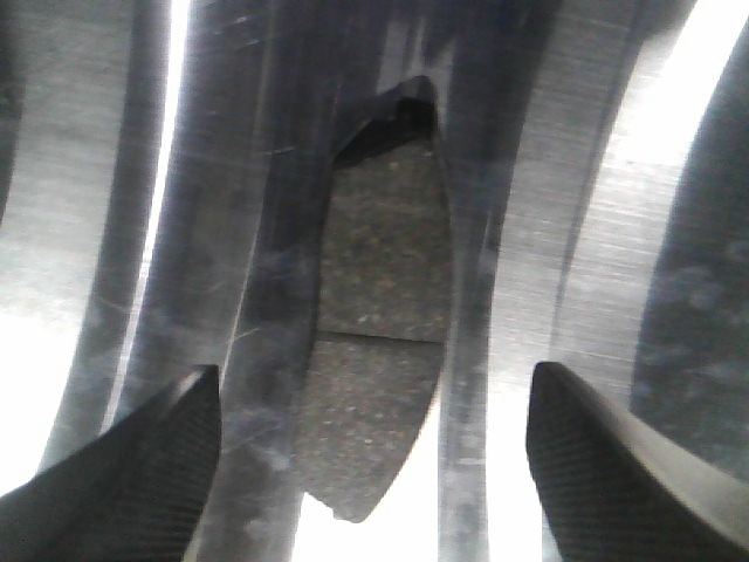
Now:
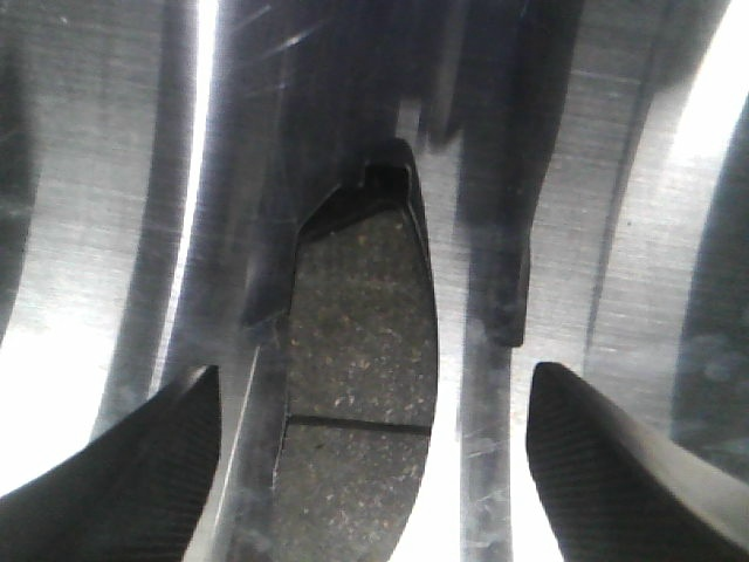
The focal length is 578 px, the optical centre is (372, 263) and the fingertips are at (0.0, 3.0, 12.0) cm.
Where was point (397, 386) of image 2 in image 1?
[418, 305]
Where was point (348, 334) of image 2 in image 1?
[376, 255]
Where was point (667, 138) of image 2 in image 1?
[652, 83]
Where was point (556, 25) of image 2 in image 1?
out of view
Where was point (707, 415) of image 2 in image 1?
[689, 340]
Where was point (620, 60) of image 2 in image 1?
[611, 8]
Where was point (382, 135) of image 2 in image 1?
[410, 72]
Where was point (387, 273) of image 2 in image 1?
[415, 198]
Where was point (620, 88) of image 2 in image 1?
[610, 33]
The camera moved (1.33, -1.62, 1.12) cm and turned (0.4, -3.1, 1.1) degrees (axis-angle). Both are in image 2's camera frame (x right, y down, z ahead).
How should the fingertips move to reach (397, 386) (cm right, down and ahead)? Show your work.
In image 1: (418, 305)
Lens distortion: small
Corrected for the turn = (418, 305) rotated by (-0.4, 3.1, -1.1) degrees = (451, 308)
Parallax in y = 308 - 386 = -78 px
Pixels from centre = 308 - 263 = 45 px
Depth = (focal length * move down - pixels from centre * move ahead) / parallax = (578 * (-1.62) - 45 * 1.12) / (-78) = (-936.36 - 50.4) / (-78) = -986.76 / (-78) = 12.7 cm
Right of the camera = (x - centre x) * depth / focal length = (397 - 372) * 12.7 / 578 = 0.5 cm
Down from the camera = (y - centre y) * depth / focal length = (386 - 263) * 12.7 / 578 = 2.7 cm
From the fingertips = (right, down, depth) - fingertips = (0.5, 2.7, 12.7) - (0.0, 3.0, 12.0) = (0.5, -0.3, 0.7) cm
Between the fingers? maybe
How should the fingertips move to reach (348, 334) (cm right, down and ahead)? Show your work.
In image 1: (376, 255)
Lens distortion: small
Corrected for the turn = (376, 255) rotated by (-0.4, 3.1, -1.1) degrees = (407, 259)
Parallax in y = 259 - 334 = -75 px
Pixels from centre = 259 - 263 = -4 px
Depth = (focal length * move down - pixels from centre * move ahead) / parallax = (578 * (-1.62) - (-4) * 1.12) / (-75) = (-936.36 - (-4.48)) / (-75) = -931.88 / (-75) = 12.4 cm
Right of the camera = (x - centre x) * depth / focal length = (348 - 372) * 12.4 / 578 = -0.5 cm
Down from the camera = (y - centre y) * depth / focal length = (334 - 263) * 12.4 / 578 = 1.5 cm
From the fingertips = (right, down, depth) - fingertips = (-0.5, 1.5, 12.4) - (0.0, 3.0, 12.0) = (-0.5, -1.5, 0.4) cm
Between the fingers? maybe
